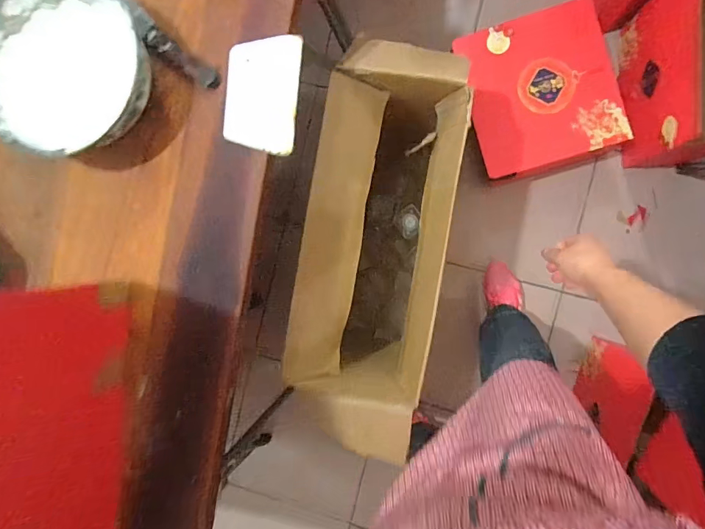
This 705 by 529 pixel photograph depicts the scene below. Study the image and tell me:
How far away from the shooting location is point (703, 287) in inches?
40.53

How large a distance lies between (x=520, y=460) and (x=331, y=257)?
441 millimetres

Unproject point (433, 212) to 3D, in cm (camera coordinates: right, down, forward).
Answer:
(15.2, -9.7, 76.0)

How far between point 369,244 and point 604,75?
707 millimetres

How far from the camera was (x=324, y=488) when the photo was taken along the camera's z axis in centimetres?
144.7

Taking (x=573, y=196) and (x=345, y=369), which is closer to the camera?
(x=345, y=369)

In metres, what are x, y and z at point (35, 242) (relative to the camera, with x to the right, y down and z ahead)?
(-0.459, -0.034, 0.656)

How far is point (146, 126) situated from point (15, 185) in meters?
0.22

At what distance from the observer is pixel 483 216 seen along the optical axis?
1111 mm

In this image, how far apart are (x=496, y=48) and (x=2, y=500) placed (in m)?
1.13

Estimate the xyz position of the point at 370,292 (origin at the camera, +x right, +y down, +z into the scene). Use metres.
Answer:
(0.054, 0.075, 1.139)

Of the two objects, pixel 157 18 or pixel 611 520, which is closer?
pixel 611 520

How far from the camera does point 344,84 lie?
682mm

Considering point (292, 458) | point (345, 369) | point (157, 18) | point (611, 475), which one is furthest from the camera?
point (292, 458)

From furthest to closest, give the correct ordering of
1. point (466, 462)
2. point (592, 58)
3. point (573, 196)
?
point (573, 196), point (592, 58), point (466, 462)

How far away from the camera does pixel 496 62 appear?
96.9cm

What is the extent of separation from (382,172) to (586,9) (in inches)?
24.74

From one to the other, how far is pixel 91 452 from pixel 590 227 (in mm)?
1165

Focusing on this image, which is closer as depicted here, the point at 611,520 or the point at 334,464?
the point at 611,520

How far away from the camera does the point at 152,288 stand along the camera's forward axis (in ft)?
2.00

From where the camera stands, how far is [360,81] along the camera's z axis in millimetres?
705

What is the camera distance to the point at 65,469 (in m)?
0.52

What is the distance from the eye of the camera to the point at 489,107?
0.98 meters
